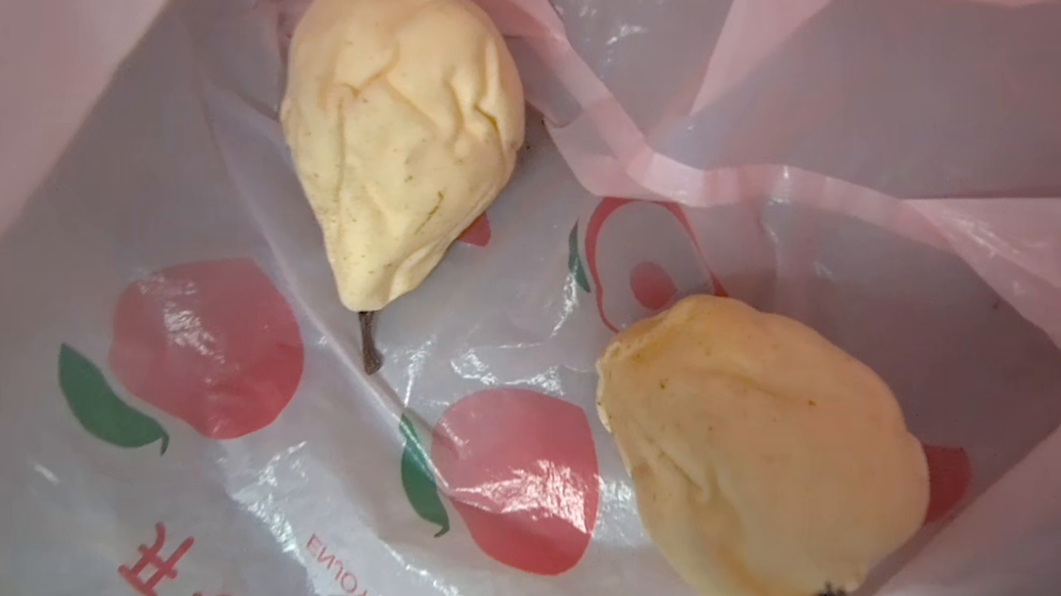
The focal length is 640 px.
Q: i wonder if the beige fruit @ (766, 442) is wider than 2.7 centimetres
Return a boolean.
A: true
